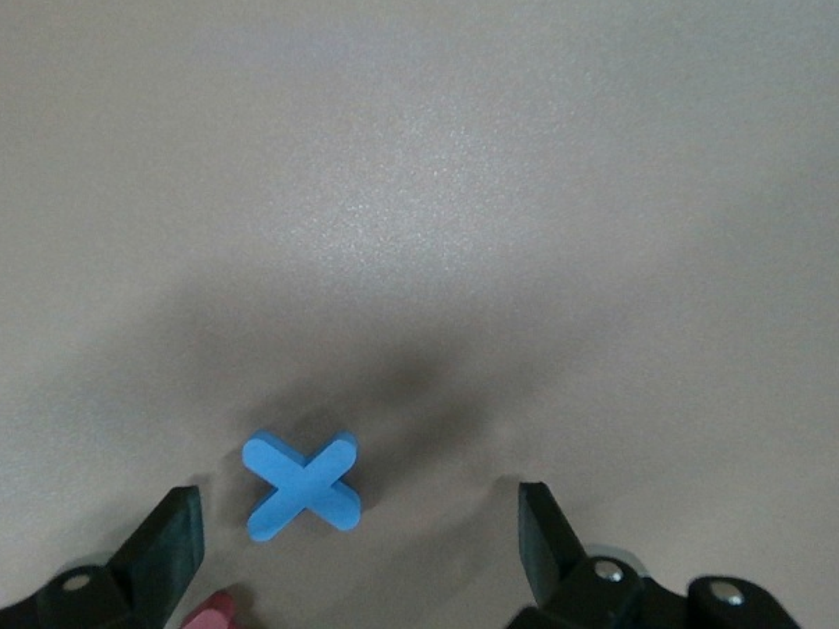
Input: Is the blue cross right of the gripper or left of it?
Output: Left
